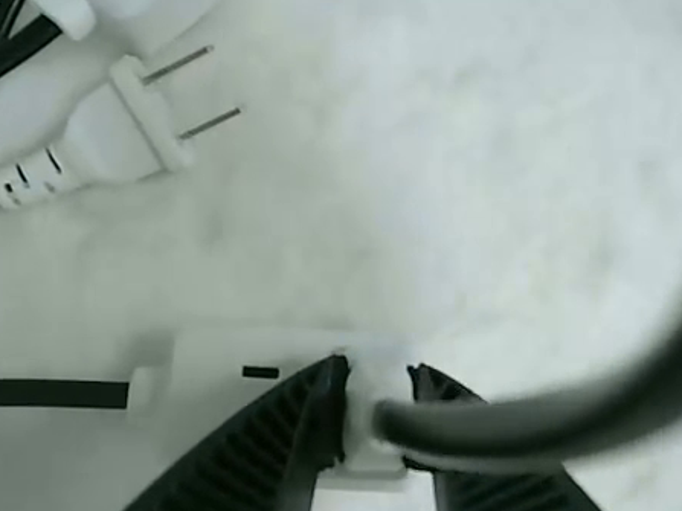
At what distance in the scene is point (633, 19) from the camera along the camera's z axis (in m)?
0.14

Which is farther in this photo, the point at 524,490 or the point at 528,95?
the point at 528,95

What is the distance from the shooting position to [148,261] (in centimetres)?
14.1

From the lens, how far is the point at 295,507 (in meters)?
0.10

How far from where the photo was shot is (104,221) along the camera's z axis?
141 mm

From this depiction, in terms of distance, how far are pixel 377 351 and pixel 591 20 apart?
7.9 cm

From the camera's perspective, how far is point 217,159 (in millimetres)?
142

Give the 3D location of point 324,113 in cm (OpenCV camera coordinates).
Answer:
(-0.3, -2.9, 14.1)

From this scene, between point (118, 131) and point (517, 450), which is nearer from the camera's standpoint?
point (517, 450)

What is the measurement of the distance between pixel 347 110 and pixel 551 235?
49 millimetres

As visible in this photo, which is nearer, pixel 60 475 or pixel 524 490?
pixel 524 490

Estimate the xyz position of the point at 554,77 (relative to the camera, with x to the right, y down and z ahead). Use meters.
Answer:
(0.043, -0.036, 0.138)

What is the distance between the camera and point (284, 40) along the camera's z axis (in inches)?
5.54

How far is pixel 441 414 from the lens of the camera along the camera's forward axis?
0.11 metres

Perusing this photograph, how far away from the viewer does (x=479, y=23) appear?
0.454 feet

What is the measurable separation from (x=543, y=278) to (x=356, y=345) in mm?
41

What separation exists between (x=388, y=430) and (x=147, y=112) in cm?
7.6

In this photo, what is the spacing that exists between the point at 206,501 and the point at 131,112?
0.259 feet

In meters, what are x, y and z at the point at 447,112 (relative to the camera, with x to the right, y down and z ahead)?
(0.021, -0.029, 0.139)

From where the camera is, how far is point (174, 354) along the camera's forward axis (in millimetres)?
138

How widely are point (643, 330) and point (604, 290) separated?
0.01 m
